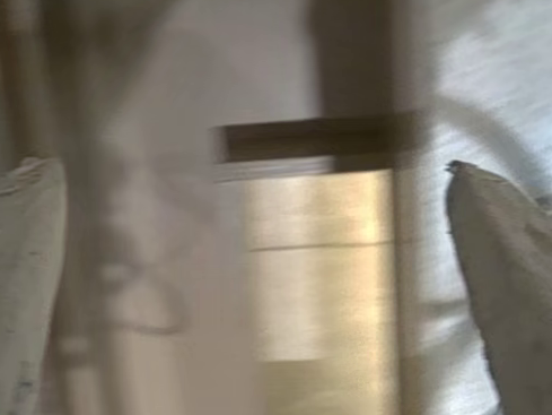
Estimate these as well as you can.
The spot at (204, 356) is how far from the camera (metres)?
0.931 m
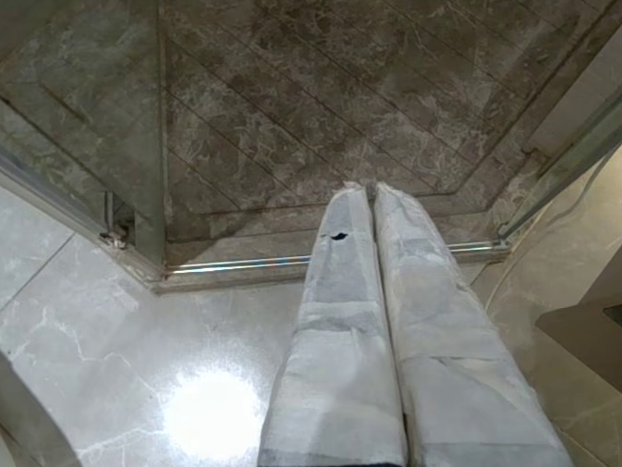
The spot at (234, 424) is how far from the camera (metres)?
0.996 m
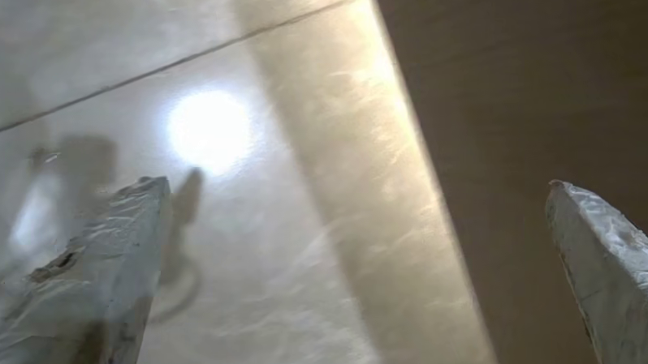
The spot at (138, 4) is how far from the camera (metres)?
0.597 m
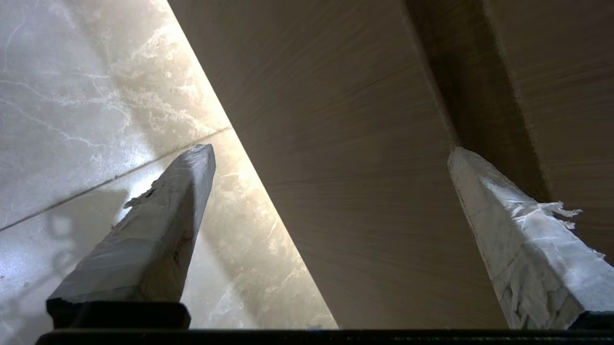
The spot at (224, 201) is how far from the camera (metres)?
0.562 m
